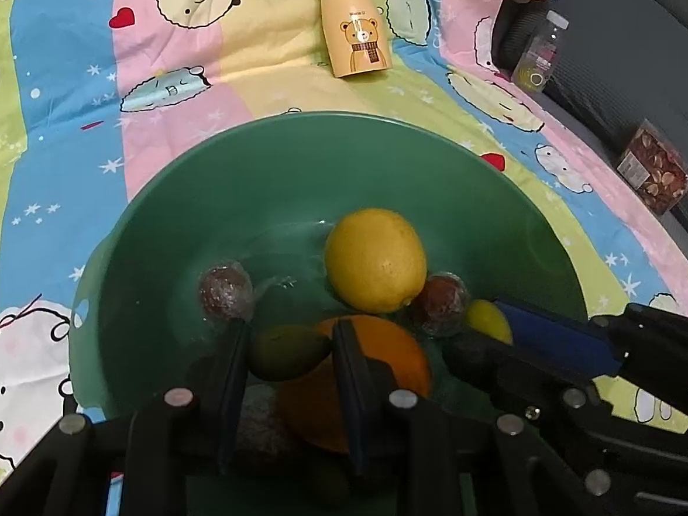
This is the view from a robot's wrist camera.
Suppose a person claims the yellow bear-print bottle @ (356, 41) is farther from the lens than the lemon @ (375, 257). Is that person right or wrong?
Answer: right
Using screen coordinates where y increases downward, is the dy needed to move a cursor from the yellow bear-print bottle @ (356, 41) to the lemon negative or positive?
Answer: positive
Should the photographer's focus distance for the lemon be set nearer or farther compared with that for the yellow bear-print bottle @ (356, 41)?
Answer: nearer
